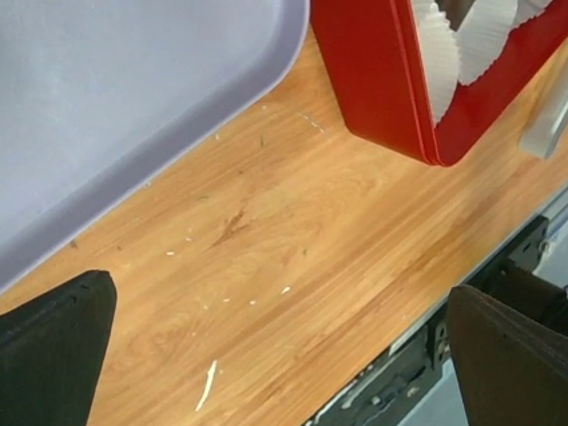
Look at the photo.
Between the spot at (x=313, y=11) and the spot at (x=432, y=78), the one that comes first in depth is the spot at (x=313, y=11).
From where the picture was taken, the spot at (x=354, y=341) is about 43.4 centimetres away.
Comparing the spot at (x=72, y=132) and the spot at (x=499, y=311), the smaller distance from the camera belongs to the spot at (x=499, y=311).
The segment joining the spot at (x=432, y=78) and the spot at (x=269, y=198) has a length of 10.9 centimetres.
The camera is separated from the spot at (x=523, y=163) by 52.2 centimetres.
The image puts the spot at (x=269, y=198) at a depth of 30.6 centimetres.
The segment joining the spot at (x=313, y=11) and the spot at (x=499, y=311) has a length of 19.3 centimetres.
